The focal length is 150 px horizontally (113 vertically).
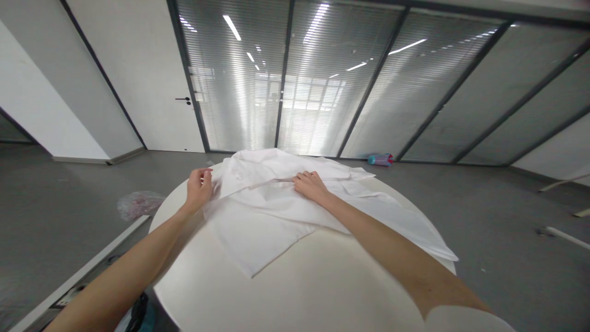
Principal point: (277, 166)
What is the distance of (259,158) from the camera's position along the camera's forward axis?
50.3 centimetres

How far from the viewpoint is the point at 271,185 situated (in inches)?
17.84

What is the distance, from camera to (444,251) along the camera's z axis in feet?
1.008

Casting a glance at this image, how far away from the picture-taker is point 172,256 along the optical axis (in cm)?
28.7

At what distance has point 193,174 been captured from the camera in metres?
0.385

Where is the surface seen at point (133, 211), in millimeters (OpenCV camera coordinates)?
(-1163, 485, 1176)

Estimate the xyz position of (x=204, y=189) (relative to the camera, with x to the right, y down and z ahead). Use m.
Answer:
(-0.184, 0.077, 0.367)

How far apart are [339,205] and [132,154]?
126.99 inches

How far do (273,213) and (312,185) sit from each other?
148 mm

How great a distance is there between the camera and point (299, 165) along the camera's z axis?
503mm

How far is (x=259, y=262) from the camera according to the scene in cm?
28.9

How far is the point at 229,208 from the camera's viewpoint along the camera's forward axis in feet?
1.329

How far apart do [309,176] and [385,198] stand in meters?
0.297

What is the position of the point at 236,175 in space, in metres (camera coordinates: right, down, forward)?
(-0.117, 0.034, 0.410)

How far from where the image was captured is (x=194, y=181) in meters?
0.373

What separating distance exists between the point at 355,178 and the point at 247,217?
18.34 inches
